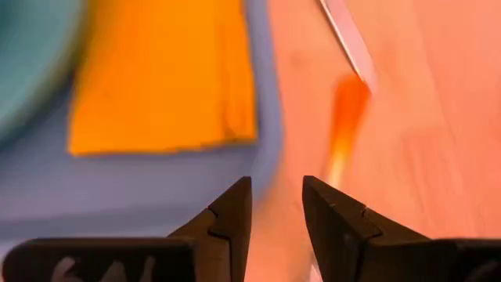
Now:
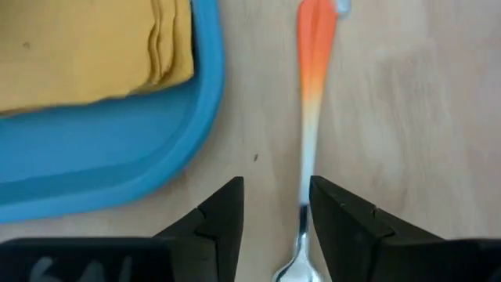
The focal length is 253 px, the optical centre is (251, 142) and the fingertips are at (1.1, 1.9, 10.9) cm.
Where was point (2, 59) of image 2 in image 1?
[86, 106]
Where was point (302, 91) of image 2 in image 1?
[333, 151]
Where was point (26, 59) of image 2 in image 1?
[106, 108]
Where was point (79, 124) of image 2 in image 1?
[146, 167]
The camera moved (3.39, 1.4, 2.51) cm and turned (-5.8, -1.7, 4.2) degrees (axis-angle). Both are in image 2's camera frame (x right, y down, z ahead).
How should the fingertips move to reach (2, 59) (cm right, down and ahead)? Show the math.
In image 1: (86, 106)
Lens distortion: small
Without the rotation = (86, 106) rotated by (5.8, 1.7, -4.2) degrees = (91, 92)
Shift in x = 91 - 2 = 89 px
Pixels from centre = 91 - 251 = -160 px
Depth = (focal length · move right - pixels from centre · move ahead) / shift = (253 · 3.39 - (-160) · 2.51) / 89 = (857.67 - (-401.6)) / 89 = 1259.27 / 89 = 14.1 cm
Right of the camera = (x - centre x) · depth / focal length = (2 - 251) · 14.1 / 253 = -13.9 cm
Down from the camera = (y - centre y) · depth / focal length = (59 - 142) · 14.1 / 253 = -4.6 cm
From the fingertips = (right, down, depth) - fingertips = (-13.9, -4.6, 14.1) - (1.1, 1.9, 10.9) = (-15.0, -6.5, 3.2) cm
Between the fingers? no
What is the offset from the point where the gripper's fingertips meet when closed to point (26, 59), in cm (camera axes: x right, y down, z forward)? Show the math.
In image 1: (106, 108)
Lens distortion: small
Without the rotation = (106, 108) rotated by (5.8, 1.7, -4.2) degrees = (110, 93)
Shift in x = 110 - 26 = 84 px
Pixels from centre = 110 - 251 = -141 px
Depth = (focal length · move right - pixels from centre · move ahead) / shift = (253 · 3.39 - (-141) · 2.51) / 84 = (857.67 - (-353.91)) / 84 = 1211.58 / 84 = 14.4 cm
Right of the camera ≈ -13.0 cm
Down from the camera ≈ -4.8 cm
From the fingertips = (right, down, depth) - fingertips = (-13.0, -4.8, 14.4) - (1.1, 1.9, 10.9) = (-14.1, -6.7, 3.5) cm
Between the fingers? no
